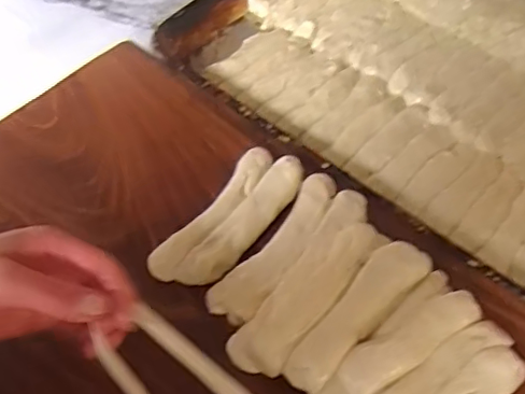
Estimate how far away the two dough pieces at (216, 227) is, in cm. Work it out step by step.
Edges: (289, 155), (168, 283)
Physical size ≈ 14.0 cm
Size in the image = √((289 − 168)² + (283 − 155)²) = 176 px
Focal length ≈ 600 px
Depth = focal length × physical size / size in the image = 600 × 14.0 / 176 = 47.7 cm
